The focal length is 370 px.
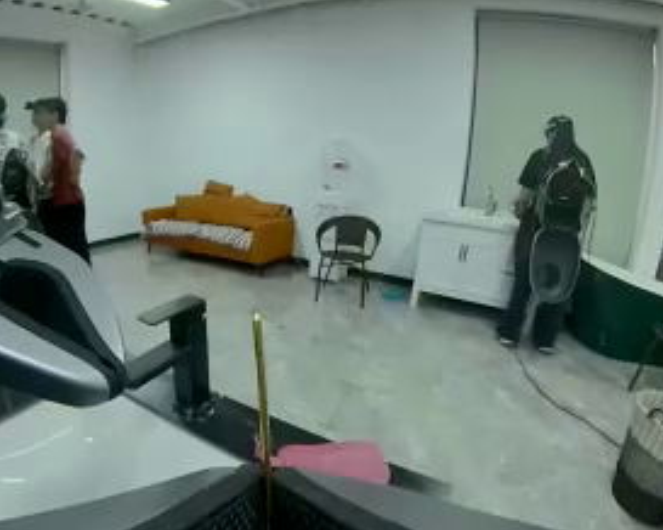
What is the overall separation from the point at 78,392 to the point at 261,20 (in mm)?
4254

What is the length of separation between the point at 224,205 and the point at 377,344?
91.20 inches

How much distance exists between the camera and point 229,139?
3.900 m

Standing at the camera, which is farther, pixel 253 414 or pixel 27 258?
pixel 253 414

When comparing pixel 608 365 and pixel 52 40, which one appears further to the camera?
pixel 52 40

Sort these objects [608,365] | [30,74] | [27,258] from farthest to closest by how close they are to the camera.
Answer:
[30,74] > [608,365] > [27,258]

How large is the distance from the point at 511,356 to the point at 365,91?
8.357 ft

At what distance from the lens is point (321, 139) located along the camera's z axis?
3544mm

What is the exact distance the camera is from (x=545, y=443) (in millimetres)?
1577

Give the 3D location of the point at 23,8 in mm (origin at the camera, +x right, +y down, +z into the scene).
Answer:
(-3116, -2823, 2633)

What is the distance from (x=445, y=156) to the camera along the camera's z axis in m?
3.212

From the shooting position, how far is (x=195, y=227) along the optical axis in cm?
366.4

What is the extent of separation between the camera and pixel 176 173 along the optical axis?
4263mm

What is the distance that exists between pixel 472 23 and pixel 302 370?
3.121m

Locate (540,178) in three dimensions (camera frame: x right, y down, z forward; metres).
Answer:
(1.326, -0.546, 2.213)

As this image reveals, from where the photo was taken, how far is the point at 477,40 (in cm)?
290.6

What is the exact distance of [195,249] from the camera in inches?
144.90
